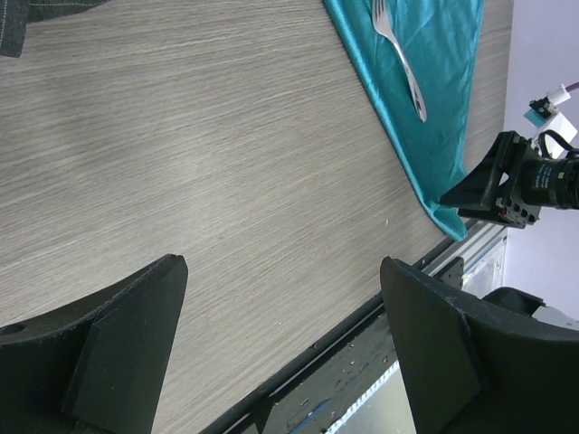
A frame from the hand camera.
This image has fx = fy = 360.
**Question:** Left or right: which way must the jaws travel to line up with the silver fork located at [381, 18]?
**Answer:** right

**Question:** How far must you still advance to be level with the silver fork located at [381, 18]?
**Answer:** roughly 31.2cm

